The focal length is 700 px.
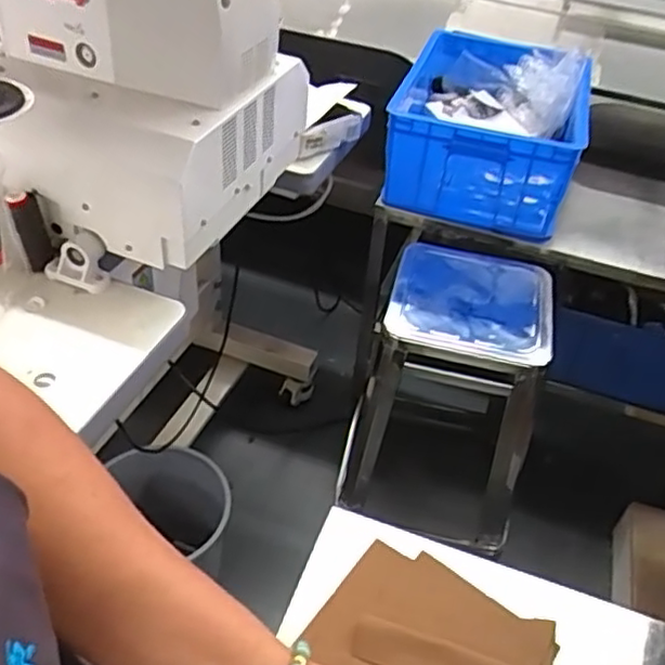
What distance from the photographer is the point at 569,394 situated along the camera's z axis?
5.146 ft

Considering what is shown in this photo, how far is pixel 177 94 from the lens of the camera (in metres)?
0.902

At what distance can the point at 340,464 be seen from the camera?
1.667m

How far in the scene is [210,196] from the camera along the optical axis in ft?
3.007

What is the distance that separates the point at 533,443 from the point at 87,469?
4.834ft

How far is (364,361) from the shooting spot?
191.5cm

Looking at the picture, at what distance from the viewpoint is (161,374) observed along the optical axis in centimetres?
146.9

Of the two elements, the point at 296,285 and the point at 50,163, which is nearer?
the point at 50,163

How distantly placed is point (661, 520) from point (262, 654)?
54.61 inches

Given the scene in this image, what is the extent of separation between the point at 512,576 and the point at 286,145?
717 millimetres

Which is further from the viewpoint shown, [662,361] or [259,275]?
[259,275]

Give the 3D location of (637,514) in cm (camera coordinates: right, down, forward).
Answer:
(64.4, 38.5, 147.3)

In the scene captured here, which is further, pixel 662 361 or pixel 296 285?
pixel 296 285

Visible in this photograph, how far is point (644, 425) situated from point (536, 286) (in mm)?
519

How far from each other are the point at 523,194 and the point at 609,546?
0.784 meters

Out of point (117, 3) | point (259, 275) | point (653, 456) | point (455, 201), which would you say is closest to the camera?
point (117, 3)

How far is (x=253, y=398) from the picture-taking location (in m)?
1.758

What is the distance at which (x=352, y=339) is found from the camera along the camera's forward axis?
1963 mm

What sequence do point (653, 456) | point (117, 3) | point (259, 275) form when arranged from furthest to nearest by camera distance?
point (259, 275), point (653, 456), point (117, 3)

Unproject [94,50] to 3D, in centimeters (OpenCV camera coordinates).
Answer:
(-30.8, -36.5, 90.3)

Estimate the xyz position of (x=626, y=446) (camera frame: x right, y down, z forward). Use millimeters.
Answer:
(670, 260, 1589)

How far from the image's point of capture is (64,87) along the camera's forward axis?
908 millimetres

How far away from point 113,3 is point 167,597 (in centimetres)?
78.3
